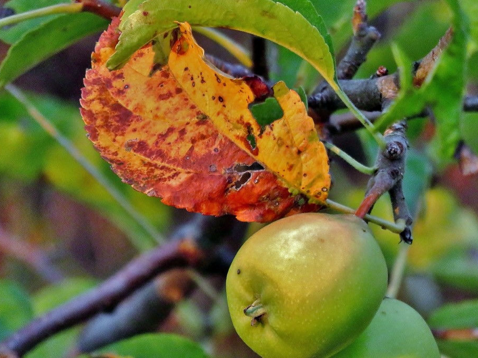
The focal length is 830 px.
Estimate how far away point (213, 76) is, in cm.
21.9
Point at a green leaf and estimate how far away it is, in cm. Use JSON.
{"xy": [46, 44], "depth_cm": 25.8}
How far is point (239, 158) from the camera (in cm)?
22.5
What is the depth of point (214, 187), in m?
0.22
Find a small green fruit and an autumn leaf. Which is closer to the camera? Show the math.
Small green fruit: at (306, 285), depth: about 19.6 cm
Autumn leaf: at (202, 133), depth: about 22.3 cm
Comparison: 19.6 < 22.3
Closer: small green fruit
